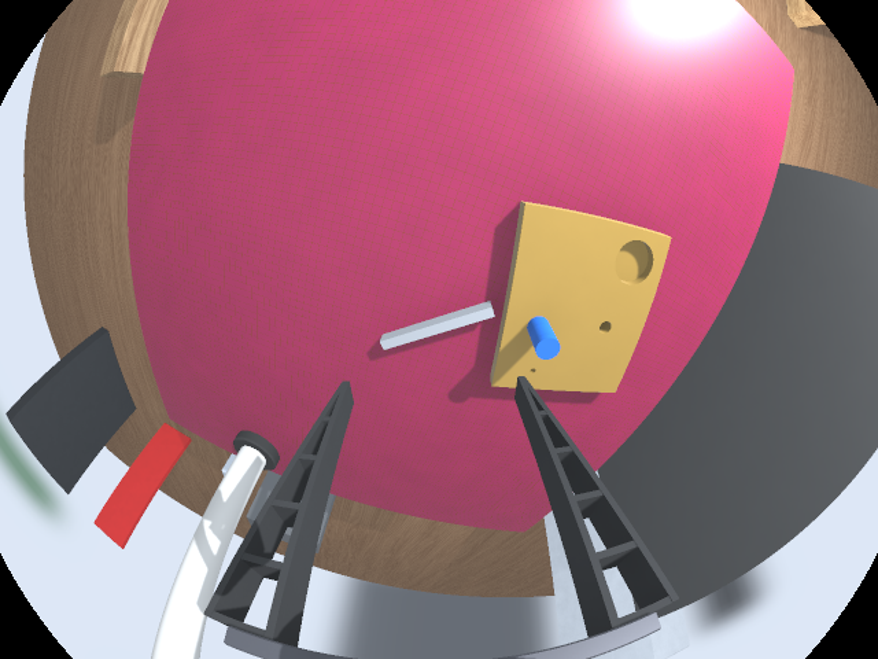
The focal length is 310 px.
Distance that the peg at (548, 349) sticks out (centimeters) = 4.1
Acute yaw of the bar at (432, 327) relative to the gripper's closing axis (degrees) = 20
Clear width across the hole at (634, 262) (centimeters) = 4.5
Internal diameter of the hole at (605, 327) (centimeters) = 1.4
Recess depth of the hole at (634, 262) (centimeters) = 1.0
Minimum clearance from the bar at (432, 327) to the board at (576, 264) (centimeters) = 1.0
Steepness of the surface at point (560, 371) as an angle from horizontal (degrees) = 0
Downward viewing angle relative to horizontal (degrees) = 61
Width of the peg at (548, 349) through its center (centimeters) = 2.2
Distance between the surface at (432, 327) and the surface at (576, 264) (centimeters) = 14.9
